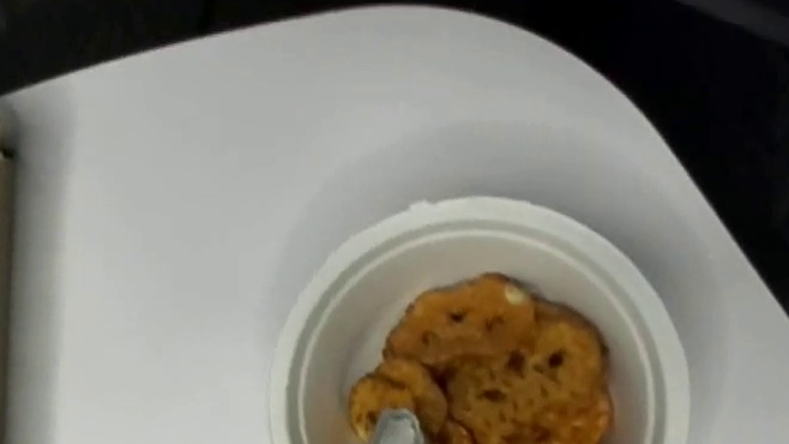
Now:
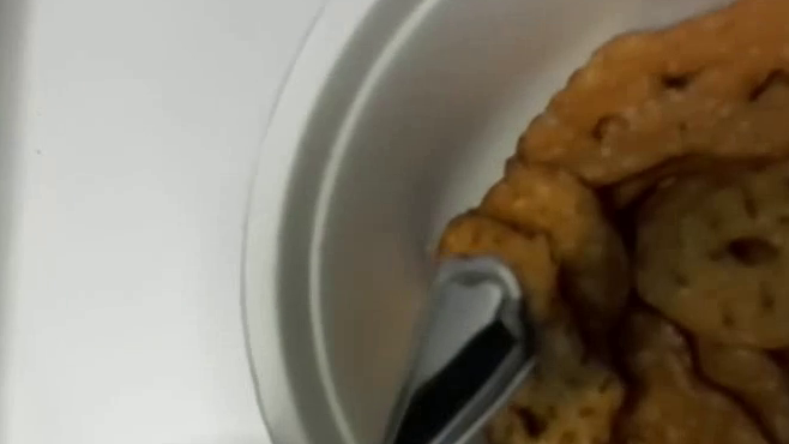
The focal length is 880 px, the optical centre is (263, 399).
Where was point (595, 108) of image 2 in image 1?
[422, 327]
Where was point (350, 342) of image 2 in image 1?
[316, 440]
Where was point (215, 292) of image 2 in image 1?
[206, 411]
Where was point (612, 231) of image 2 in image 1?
[436, 386]
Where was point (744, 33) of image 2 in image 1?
[482, 298]
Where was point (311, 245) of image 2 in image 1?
[297, 394]
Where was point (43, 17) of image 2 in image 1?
[76, 241]
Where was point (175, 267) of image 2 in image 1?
[178, 396]
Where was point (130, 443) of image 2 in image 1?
out of view
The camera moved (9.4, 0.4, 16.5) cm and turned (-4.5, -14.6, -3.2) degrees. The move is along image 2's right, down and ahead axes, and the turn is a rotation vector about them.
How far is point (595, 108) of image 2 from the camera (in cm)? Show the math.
Match in image 1: (422, 327)
Lens distortion: small
Without the rotation = (422, 327) rotated by (4.5, 14.6, 3.2) degrees = (680, 264)
Shift in y = 264 - 108 = 156 px
Pixels from centre = 264 - 399 = -135 px
Depth = (focal length × move down - pixels from centre × move ahead) / shift = (880 × 0.4 - (-135) × 16.5) / 156 = (352 - (-2227.5)) / 156 = 2579.5 / 156 = 16.5 cm
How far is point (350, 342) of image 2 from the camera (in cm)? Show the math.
Match in image 1: (316, 440)
Lens distortion: small
Without the rotation = (316, 440) rotated by (4.5, 14.6, 3.2) degrees = (549, 380)
Shift in x = 549 - 350 = 199 px
Pixels from centre = 549 - 263 = 286 px
Depth = (focal length × move right - pixels from centre × move ahead) / shift = (880 × 9.4 - 286 × 16.5) / 199 = (8272 - 4719) / 199 = 3553 / 199 = 17.9 cm
